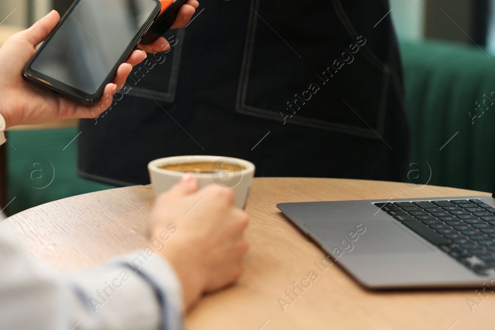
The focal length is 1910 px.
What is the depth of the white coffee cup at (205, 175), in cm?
207.4
